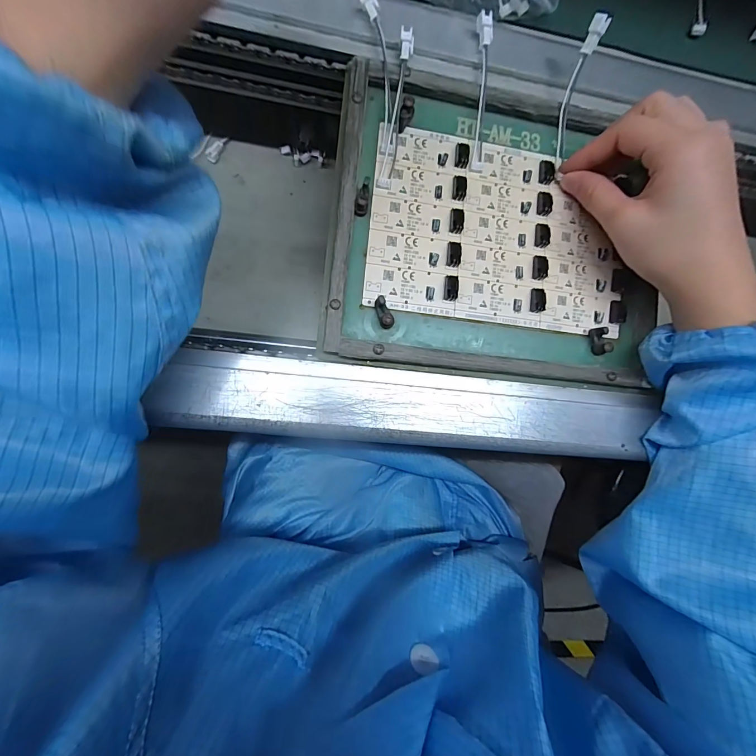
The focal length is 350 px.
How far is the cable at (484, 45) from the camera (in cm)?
24.3
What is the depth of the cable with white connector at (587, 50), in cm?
24.5
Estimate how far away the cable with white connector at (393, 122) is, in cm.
23.5
